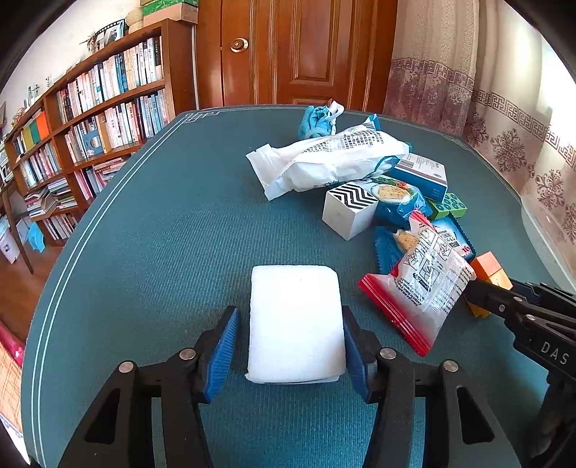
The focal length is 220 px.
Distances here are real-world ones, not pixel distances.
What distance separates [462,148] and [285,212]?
53.6cm

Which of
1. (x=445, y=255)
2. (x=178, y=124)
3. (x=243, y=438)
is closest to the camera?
(x=243, y=438)

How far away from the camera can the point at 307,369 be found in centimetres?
8.9

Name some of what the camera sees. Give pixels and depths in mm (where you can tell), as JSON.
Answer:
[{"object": "red-edged clear snack packet", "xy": [425, 284]}, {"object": "white rectangular foam sponge", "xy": [295, 324], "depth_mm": 100}, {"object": "teal mat-covered worktop", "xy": [162, 234], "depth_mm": 170}]

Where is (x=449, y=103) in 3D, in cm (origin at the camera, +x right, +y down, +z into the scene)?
(46.7, -43.8, 40.8)

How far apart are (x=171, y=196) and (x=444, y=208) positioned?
283 millimetres

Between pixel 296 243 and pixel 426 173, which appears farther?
pixel 426 173

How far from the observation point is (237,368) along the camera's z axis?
0.109 metres

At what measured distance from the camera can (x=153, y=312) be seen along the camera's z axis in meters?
0.125

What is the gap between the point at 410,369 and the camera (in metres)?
0.064

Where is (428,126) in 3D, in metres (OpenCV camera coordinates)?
(0.386, -0.352, 0.453)

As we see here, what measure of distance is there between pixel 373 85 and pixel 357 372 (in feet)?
3.604

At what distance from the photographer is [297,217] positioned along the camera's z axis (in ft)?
0.611

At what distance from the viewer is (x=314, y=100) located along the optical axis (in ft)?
2.646

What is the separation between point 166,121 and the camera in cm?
69.7

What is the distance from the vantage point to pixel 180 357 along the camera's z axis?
72mm

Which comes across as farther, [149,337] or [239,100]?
[239,100]

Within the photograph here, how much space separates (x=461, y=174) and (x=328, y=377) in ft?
1.285
